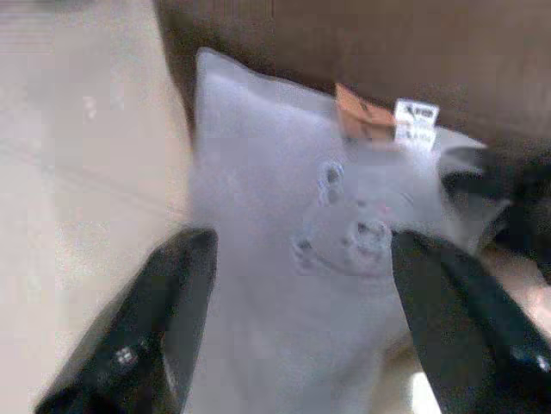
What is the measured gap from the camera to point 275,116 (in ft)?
0.931

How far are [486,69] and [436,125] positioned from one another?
0.055m

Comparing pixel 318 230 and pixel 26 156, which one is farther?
pixel 26 156

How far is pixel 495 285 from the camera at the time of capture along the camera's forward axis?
68 millimetres

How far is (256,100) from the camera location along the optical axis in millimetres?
300

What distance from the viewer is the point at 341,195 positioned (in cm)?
25.5

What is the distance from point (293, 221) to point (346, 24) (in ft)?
0.576

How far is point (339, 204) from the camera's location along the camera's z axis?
0.255m

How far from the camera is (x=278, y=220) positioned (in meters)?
0.269

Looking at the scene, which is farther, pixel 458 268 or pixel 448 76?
pixel 448 76

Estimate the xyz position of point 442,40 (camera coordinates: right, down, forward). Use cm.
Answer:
(13.1, -13.4, 28.1)

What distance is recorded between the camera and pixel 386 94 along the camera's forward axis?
0.941 feet

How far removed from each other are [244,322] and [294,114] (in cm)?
17.4

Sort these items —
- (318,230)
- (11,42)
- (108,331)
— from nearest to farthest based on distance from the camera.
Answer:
1. (108,331)
2. (318,230)
3. (11,42)

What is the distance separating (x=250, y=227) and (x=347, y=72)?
6.03 inches

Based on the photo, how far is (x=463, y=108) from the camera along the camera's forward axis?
0.894 feet

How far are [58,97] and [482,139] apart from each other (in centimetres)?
85.0

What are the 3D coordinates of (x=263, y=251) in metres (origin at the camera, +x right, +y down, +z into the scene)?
(-0.013, 0.035, 0.274)

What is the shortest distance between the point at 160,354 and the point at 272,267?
21.3cm

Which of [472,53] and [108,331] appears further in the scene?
[472,53]

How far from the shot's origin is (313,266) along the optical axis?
0.262 m

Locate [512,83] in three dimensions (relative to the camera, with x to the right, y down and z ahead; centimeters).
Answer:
(17.8, -9.4, 26.6)

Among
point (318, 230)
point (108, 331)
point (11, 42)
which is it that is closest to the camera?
point (108, 331)
